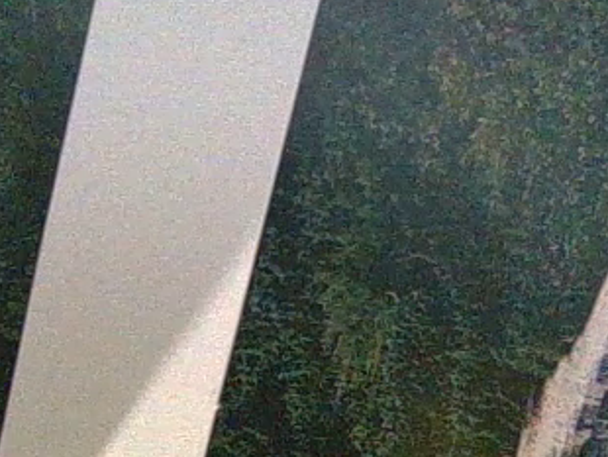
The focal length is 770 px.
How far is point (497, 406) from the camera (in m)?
0.109
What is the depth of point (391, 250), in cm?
10.4
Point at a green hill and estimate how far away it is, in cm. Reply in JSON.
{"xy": [452, 206], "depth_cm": 10.4}
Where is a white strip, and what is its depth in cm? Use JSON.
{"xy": [157, 265], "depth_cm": 10.1}
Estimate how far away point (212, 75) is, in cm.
9.8
